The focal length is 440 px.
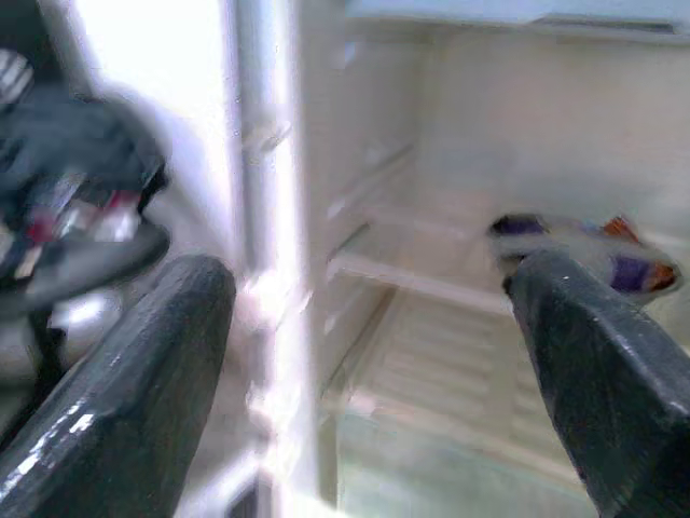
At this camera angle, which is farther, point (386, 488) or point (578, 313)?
point (386, 488)

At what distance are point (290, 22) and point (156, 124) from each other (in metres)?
0.748

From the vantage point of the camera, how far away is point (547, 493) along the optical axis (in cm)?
43.2

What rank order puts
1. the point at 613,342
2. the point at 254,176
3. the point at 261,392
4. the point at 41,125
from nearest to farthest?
the point at 613,342 → the point at 254,176 → the point at 261,392 → the point at 41,125

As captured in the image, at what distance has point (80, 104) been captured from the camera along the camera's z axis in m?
0.835

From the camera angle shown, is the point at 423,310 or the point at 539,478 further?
the point at 423,310

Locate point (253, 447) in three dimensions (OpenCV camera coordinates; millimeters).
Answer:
(-93, 195, 442)

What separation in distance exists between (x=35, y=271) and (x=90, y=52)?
21.15 inches

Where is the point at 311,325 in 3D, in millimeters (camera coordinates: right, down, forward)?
(-31, 63, 391)

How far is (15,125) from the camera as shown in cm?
77.4

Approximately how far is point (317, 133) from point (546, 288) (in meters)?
0.250

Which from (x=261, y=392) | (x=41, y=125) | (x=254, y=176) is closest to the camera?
(x=254, y=176)

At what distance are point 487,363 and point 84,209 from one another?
0.738 meters

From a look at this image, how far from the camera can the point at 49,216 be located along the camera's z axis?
77.8 cm

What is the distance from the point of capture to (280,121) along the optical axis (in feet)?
0.905

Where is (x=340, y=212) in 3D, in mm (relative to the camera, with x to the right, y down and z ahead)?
(-5, -37, 386)

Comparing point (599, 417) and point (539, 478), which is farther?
point (539, 478)

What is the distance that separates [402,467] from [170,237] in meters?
0.604

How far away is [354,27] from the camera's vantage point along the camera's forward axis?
0.316 meters

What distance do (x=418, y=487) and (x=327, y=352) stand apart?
225 millimetres

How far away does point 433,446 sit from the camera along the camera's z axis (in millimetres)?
471

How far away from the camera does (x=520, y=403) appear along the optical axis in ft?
1.498

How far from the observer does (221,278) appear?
91 mm
